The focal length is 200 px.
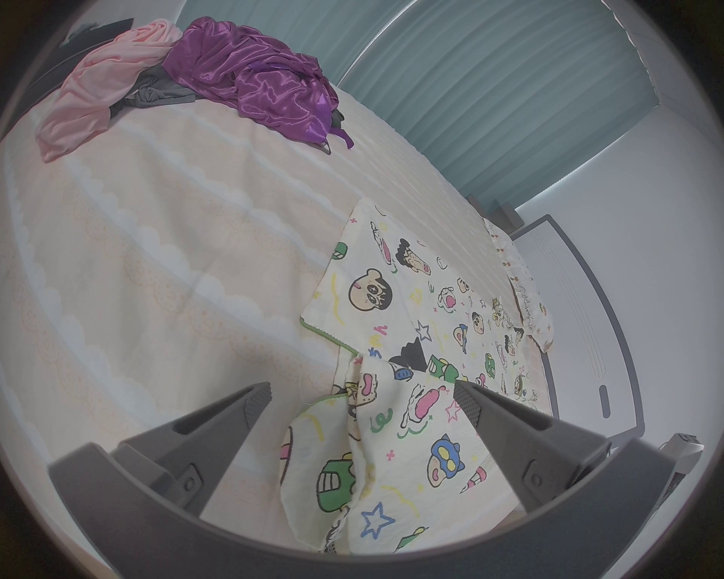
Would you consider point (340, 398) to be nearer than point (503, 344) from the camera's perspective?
Yes

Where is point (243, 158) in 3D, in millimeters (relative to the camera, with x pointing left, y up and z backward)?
(123, 138, -162)

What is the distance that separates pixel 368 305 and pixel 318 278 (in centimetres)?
4.8

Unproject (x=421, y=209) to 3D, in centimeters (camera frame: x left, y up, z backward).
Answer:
(-13.2, 17.5, -40.0)

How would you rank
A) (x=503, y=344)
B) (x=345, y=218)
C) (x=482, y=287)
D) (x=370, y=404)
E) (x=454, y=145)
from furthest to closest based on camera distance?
1. (x=454, y=145)
2. (x=482, y=287)
3. (x=503, y=344)
4. (x=345, y=218)
5. (x=370, y=404)

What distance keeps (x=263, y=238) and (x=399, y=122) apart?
4.707 ft

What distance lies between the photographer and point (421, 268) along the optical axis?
261mm

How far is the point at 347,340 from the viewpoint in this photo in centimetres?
14.3

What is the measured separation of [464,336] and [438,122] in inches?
56.25

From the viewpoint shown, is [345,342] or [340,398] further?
[345,342]

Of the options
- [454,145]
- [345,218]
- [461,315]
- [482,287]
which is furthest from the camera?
[454,145]

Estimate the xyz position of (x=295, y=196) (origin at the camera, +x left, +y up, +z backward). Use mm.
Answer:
(68, 97, -186)

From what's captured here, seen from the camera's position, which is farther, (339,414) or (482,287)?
(482,287)

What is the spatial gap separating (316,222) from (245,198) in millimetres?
71

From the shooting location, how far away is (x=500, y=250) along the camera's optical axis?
88.1cm

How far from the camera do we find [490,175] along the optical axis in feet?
4.02

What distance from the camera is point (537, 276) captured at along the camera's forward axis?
3.143 feet

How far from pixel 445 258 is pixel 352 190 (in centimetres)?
21.5

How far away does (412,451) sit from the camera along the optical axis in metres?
0.12

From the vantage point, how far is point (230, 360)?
0.314ft

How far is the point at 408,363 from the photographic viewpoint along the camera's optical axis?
16.2 cm

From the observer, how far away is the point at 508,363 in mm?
347

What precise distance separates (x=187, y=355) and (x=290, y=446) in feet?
0.24
